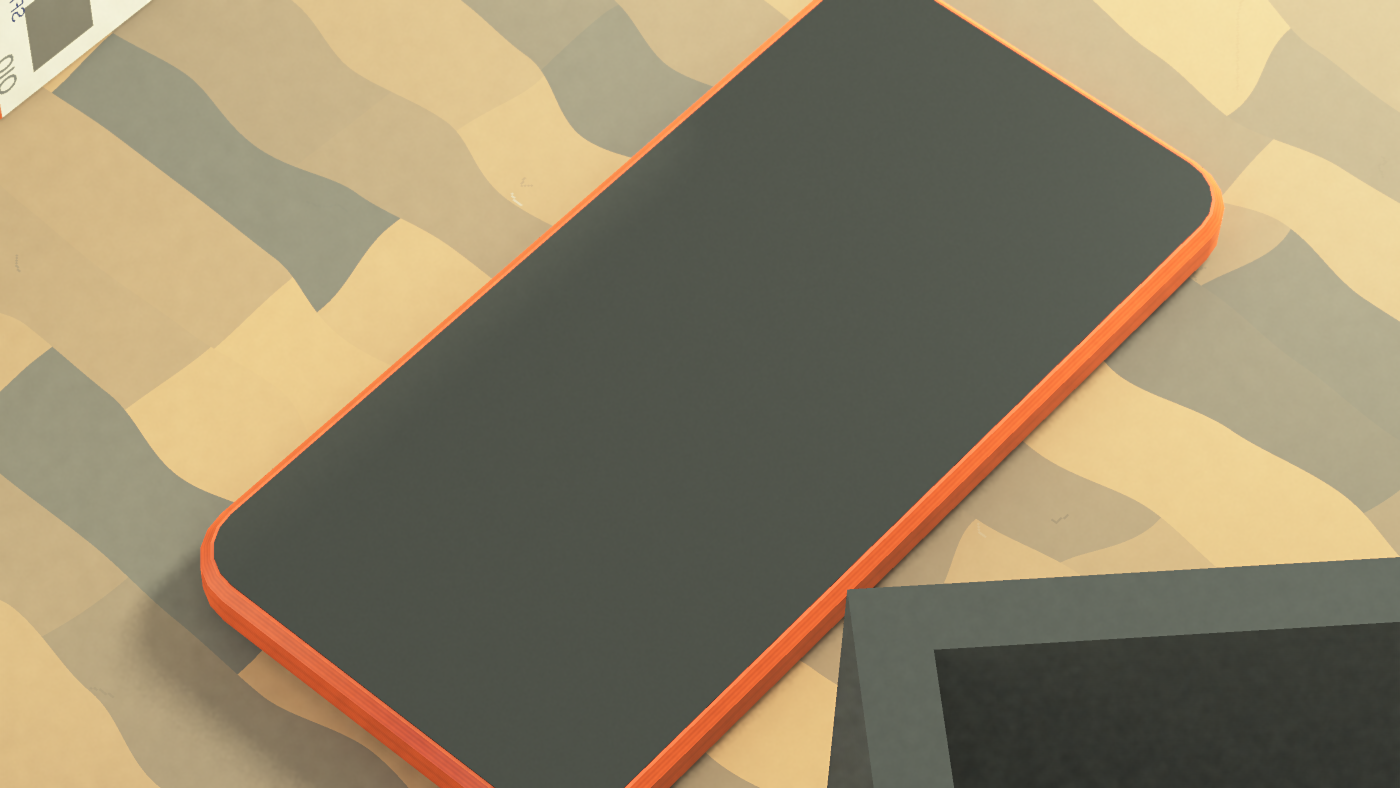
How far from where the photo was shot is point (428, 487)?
22.62 inches

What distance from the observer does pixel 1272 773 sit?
0.511 metres

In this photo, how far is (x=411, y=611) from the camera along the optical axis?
0.562 meters

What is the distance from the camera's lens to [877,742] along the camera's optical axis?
47.3 centimetres

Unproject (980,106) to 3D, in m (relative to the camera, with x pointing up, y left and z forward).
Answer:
(0.044, -0.042, 0.620)

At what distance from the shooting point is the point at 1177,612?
485 millimetres

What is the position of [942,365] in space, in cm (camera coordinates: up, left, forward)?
(0.4, -3.5, 59.0)

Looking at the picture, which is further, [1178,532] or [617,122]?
[617,122]

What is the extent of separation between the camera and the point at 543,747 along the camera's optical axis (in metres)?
0.550

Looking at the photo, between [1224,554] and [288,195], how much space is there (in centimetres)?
15.0

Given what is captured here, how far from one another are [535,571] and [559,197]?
0.244ft

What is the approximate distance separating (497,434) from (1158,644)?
12.9 cm

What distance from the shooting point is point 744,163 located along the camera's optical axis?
0.612 metres

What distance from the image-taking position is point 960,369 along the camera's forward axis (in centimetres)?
59.0

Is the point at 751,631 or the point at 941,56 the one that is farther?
the point at 941,56

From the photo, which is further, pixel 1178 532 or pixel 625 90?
pixel 625 90

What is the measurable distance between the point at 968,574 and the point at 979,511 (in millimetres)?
11

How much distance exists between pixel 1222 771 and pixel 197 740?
142mm

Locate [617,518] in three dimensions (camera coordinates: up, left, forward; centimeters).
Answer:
(-1.7, 1.2, 57.2)

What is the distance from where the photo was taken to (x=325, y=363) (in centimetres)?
59.7

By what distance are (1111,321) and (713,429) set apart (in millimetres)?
62
